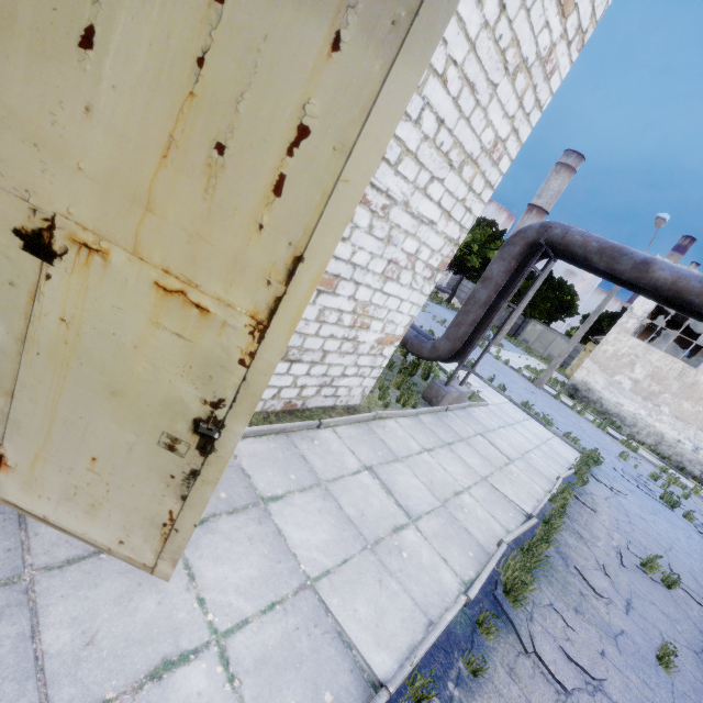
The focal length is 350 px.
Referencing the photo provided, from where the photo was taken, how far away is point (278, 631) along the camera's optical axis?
2975 mm

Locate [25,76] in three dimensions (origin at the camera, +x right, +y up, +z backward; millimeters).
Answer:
(-1466, 1238, -1582)

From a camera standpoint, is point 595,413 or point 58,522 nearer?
point 58,522

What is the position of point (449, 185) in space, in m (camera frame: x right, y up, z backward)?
(1.46, 2.47, -5.22)

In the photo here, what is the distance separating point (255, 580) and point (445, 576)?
2.51 m

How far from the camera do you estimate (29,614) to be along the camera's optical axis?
233cm

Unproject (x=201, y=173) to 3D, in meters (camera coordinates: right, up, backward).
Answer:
(-0.70, 0.83, -1.64)

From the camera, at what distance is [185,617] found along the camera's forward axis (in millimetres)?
2730

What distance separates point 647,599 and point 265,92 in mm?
9433

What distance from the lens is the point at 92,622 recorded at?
2.45 meters

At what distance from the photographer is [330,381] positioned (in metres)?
6.24

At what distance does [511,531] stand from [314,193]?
661 centimetres

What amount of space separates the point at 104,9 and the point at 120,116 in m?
0.39

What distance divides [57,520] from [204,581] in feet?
4.18

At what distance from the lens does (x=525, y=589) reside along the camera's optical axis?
4609 mm

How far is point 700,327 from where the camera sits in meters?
32.1

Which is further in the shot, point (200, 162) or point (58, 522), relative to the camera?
point (58, 522)

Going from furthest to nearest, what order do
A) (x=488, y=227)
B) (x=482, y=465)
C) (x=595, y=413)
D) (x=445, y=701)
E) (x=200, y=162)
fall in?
1. (x=488, y=227)
2. (x=595, y=413)
3. (x=482, y=465)
4. (x=445, y=701)
5. (x=200, y=162)

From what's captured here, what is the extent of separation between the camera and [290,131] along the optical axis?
1553 mm

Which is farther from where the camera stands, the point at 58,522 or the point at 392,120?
the point at 58,522

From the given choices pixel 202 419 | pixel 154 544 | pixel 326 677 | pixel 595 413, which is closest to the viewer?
pixel 202 419

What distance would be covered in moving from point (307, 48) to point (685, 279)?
8.14 metres

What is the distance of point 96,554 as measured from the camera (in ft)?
9.20
